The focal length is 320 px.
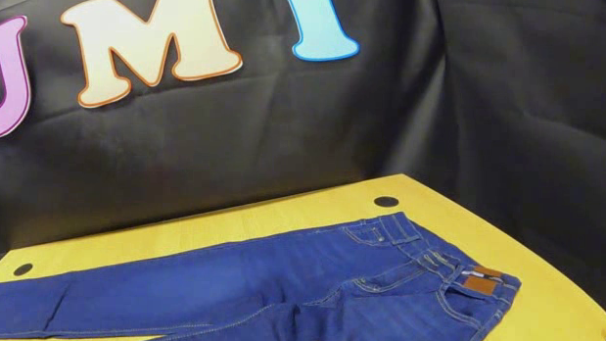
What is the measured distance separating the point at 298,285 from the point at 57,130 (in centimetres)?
62.0

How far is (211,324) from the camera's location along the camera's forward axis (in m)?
0.327

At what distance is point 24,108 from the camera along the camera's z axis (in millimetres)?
484

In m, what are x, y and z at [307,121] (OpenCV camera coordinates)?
(0.015, -0.133, 0.756)

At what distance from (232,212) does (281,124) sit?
259 mm

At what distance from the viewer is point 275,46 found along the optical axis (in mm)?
693

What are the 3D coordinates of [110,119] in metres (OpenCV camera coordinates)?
(-0.407, -0.144, 0.587)

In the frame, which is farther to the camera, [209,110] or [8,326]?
[209,110]

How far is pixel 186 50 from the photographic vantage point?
0.622 m

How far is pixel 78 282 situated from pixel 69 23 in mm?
641

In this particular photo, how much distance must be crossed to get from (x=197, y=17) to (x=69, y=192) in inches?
21.68

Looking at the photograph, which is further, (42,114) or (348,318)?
(42,114)

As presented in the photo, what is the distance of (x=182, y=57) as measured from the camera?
0.622 metres

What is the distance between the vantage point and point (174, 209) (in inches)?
27.24

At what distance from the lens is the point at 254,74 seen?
691 mm

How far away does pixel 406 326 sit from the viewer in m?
0.305

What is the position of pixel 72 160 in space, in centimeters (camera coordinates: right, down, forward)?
(-50.3, -4.7, 56.7)

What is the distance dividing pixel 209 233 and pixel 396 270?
377mm

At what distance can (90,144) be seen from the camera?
0.579m

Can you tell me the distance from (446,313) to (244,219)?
18.44 inches

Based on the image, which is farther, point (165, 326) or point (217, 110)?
point (217, 110)
